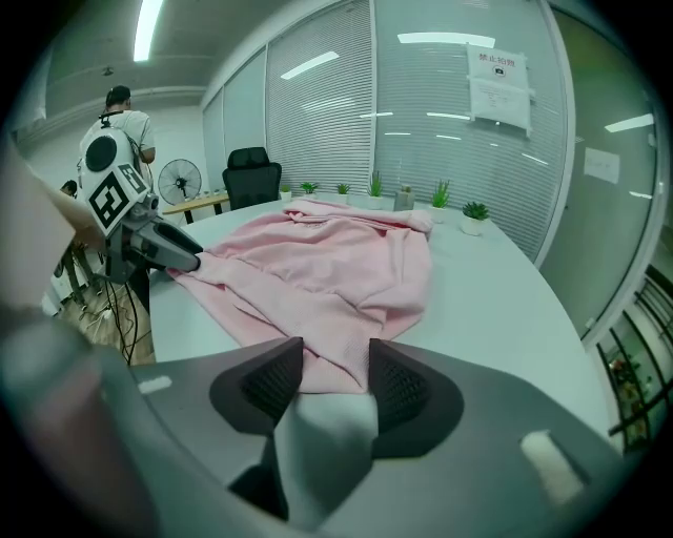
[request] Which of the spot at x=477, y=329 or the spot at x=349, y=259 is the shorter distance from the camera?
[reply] It looks like the spot at x=477, y=329 is nearer.
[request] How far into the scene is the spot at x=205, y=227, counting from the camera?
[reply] It's roughly 41.8 cm from the lens.
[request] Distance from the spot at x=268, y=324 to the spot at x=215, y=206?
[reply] They're about 187.0 cm apart.
